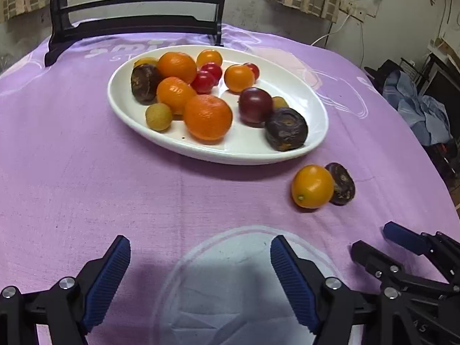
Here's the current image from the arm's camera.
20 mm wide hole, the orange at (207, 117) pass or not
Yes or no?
No.
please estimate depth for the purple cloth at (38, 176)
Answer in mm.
167 mm from the camera.
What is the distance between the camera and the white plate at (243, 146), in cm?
The camera is 20.5 cm from the white plate at (243, 146).
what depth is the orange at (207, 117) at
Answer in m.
Depth: 0.180 m.
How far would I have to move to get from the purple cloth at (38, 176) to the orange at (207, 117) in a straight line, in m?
My estimate is 0.166 m.
